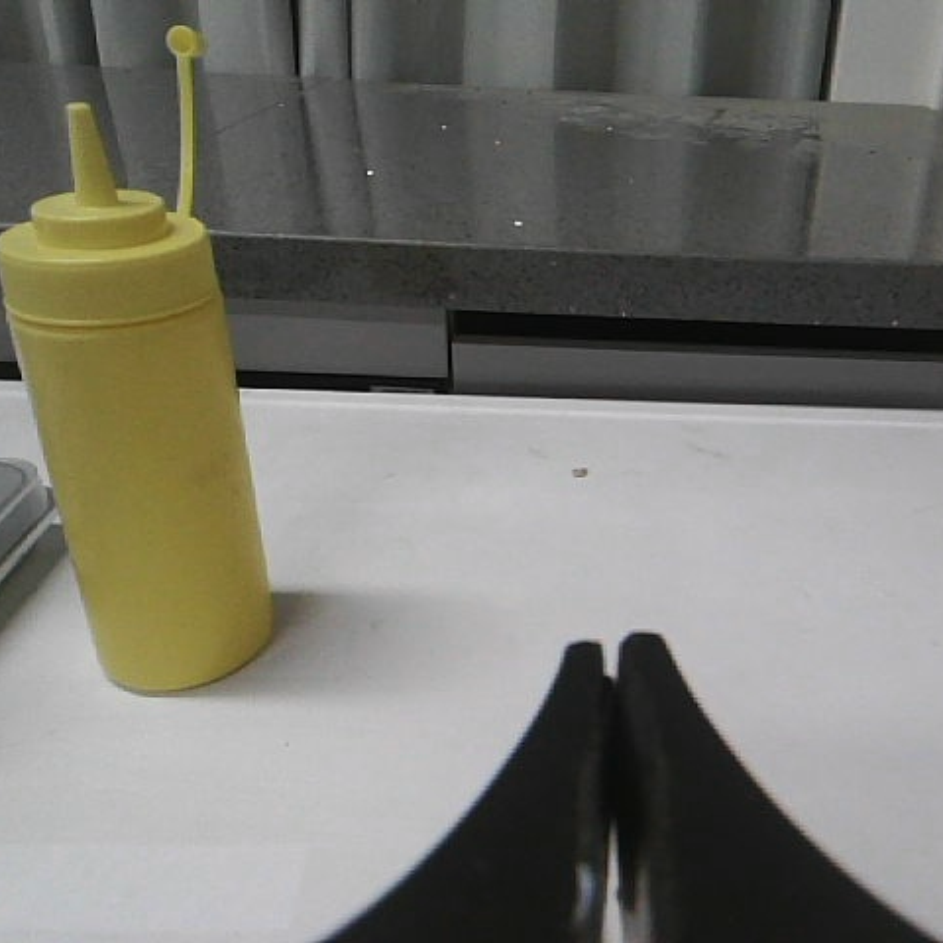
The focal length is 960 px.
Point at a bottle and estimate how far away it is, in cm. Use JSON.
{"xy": [114, 305], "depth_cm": 28.5}
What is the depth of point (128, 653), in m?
0.341
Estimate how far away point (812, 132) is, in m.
0.916
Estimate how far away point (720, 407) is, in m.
0.590
